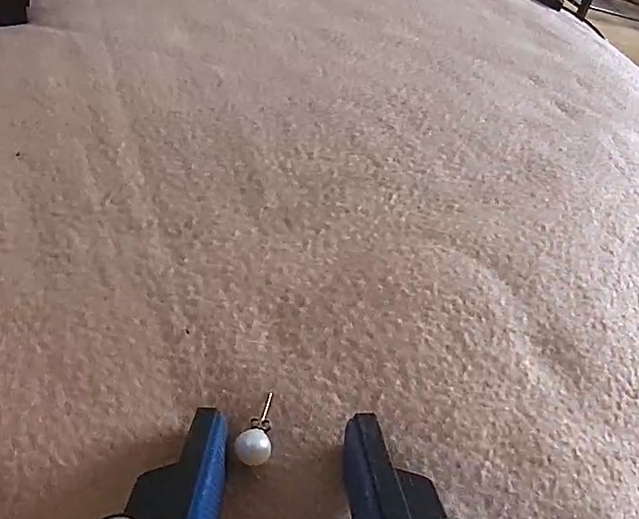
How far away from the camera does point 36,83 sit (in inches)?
7.81

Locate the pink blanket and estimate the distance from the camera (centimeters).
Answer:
[324, 225], 17.2 centimeters

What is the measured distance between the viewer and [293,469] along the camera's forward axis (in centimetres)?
11.7

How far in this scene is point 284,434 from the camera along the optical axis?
123 mm

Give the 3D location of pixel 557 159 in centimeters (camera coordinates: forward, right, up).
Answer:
(23.4, 11.0, 4.7)

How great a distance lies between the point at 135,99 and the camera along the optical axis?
0.656 ft

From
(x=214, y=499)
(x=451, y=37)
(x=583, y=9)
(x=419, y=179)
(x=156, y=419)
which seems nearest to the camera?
(x=214, y=499)

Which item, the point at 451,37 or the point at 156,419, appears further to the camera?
the point at 451,37

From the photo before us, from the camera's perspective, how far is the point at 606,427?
0.469ft

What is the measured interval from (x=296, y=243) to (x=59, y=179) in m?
0.080

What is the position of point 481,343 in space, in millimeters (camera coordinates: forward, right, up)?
(153, 47, -24)

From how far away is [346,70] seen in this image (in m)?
0.246

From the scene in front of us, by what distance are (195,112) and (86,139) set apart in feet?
0.141

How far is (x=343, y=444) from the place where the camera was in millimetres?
124

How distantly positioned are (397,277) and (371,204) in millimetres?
32

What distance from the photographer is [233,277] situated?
15.0 centimetres

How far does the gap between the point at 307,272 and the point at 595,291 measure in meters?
0.106

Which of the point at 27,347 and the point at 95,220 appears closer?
the point at 27,347

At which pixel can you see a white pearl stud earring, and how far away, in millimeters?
(252, 443), 115 millimeters
